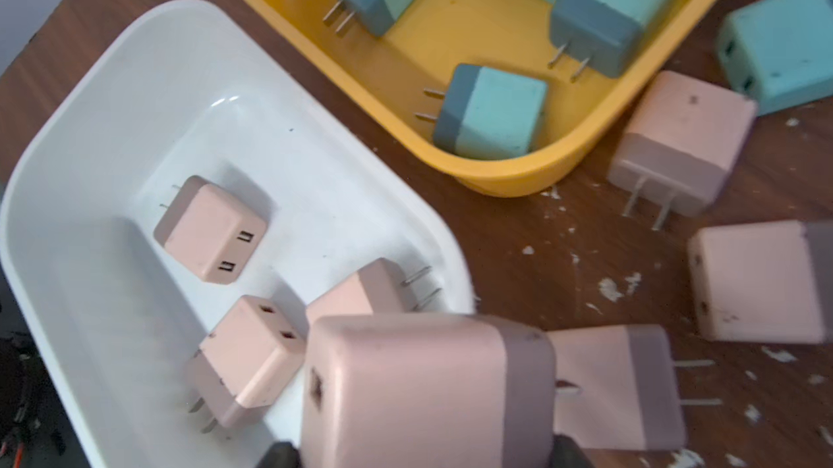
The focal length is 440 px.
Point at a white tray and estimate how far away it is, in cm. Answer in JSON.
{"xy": [185, 103], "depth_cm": 27.7}
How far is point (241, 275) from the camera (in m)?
0.261
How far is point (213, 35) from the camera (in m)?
0.239
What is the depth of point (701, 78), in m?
0.218
